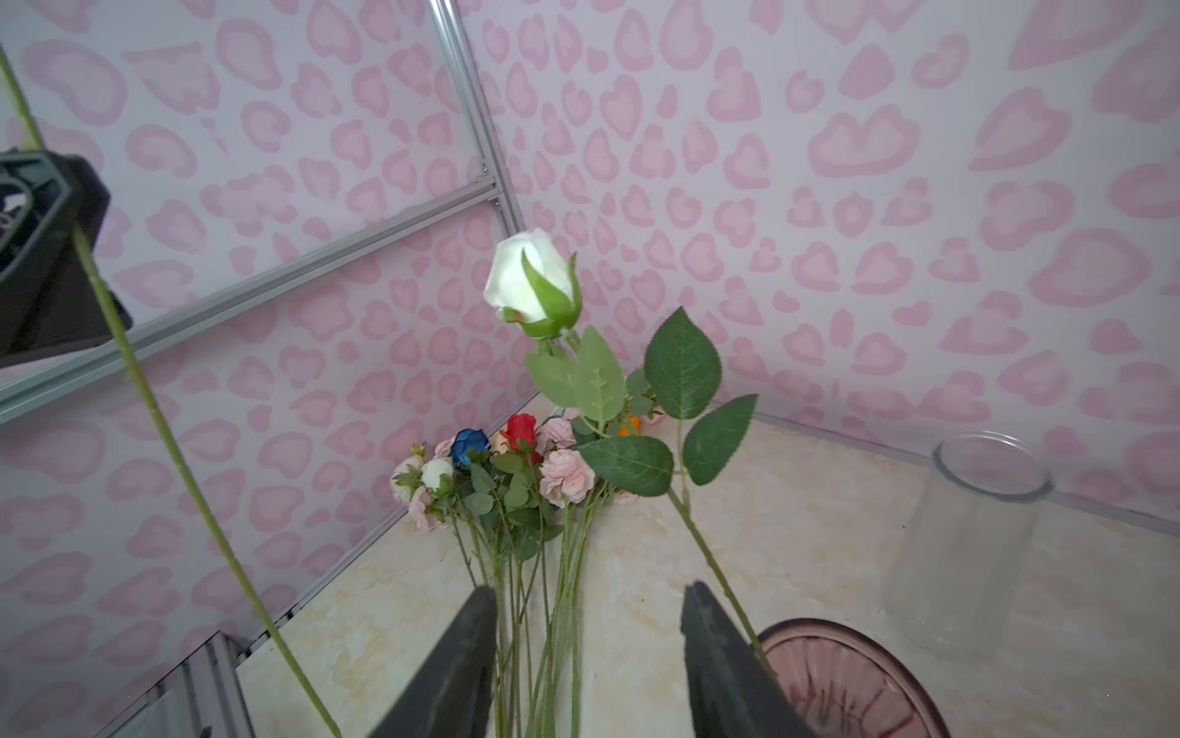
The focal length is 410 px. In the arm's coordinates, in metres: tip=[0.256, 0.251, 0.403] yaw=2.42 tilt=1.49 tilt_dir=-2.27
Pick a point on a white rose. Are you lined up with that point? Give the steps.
White rose: pixel (534, 278)
Spot straight below the gripper: below the image
Offset right in the image ≈ -0.020 m
Offset up in the image ≈ 0.161 m
Image right, in the arm's axes = (cos(yaw), sin(yaw)) = (cos(2.42), sin(2.42)) = (-0.751, 0.661)
Image up, in the arm's axes = (-sin(yaw), cos(yaw)) = (-0.661, -0.751)
Move = offset right · image right + offset up · image up = -0.020 · (-0.751, 0.661) + 0.161 · (-0.661, -0.751) = (-0.091, -0.134) m
Target = tip + move = (0.256, 0.251) + (-0.091, -0.134) = (0.165, 0.117) m
Length of the move = √((-0.091)² + (-0.134)²) = 0.162 m
Lined up (within 0.02 m)? 0.162 ≥ 0.02, so no
